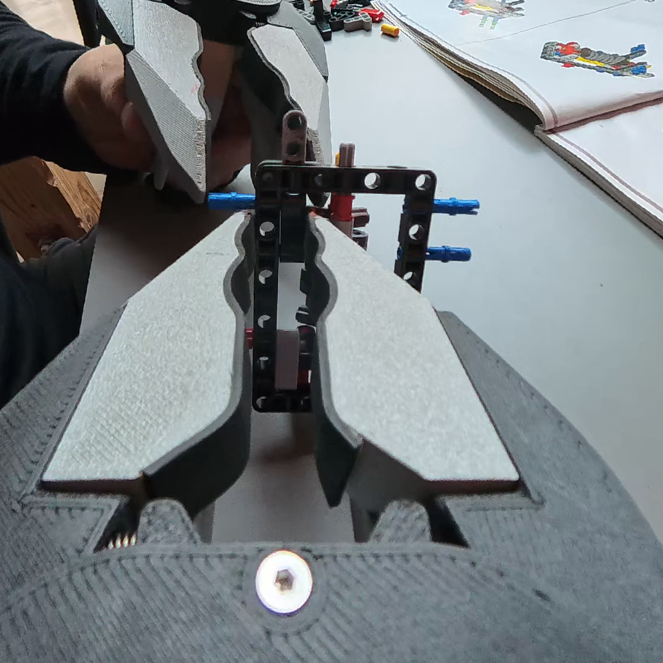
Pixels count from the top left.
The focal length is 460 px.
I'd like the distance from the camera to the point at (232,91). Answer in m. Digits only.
0.216
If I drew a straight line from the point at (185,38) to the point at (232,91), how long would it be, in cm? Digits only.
6.0
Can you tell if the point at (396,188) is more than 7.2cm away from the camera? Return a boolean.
True
